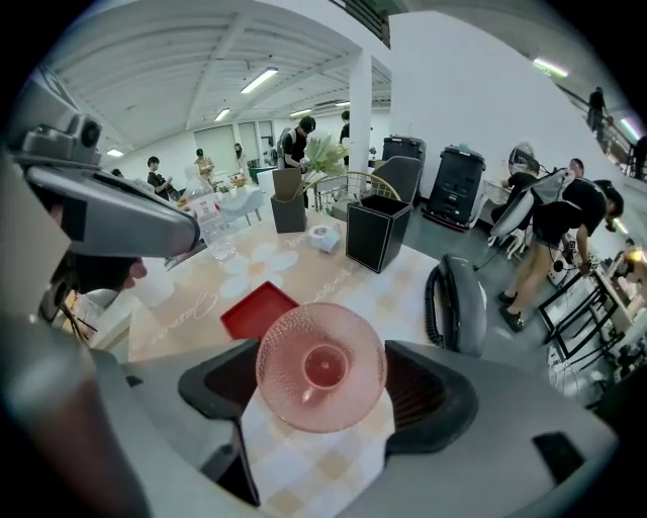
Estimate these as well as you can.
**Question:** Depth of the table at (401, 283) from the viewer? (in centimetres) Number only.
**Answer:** 26.0

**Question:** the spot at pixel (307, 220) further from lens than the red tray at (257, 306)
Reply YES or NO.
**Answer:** YES

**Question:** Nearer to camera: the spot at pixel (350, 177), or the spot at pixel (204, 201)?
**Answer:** spot at pixel (204, 201)

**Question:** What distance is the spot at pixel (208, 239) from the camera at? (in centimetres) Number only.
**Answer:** 30.4

